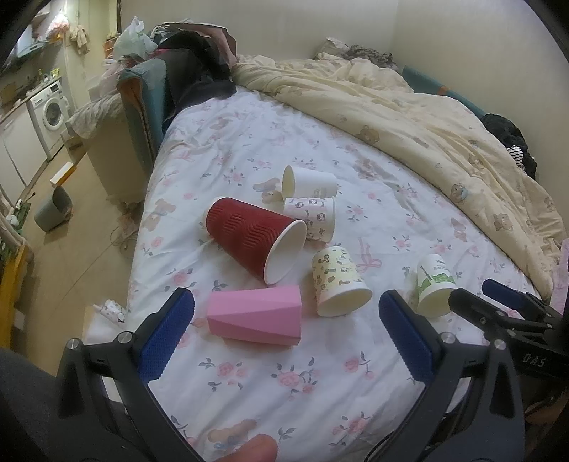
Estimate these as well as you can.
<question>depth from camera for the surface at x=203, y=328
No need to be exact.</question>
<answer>0.22 m</answer>
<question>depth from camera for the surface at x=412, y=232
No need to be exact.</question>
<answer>0.37 m</answer>
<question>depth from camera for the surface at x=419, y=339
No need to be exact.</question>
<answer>0.07 m</answer>
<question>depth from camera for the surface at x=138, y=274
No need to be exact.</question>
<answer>0.24 m</answer>
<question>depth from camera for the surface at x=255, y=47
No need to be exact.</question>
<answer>1.03 m</answer>
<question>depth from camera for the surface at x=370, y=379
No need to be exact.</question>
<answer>0.20 m</answer>
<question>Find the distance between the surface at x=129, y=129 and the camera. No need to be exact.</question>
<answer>0.40 m</answer>
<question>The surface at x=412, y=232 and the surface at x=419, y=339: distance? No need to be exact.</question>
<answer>0.36 m</answer>
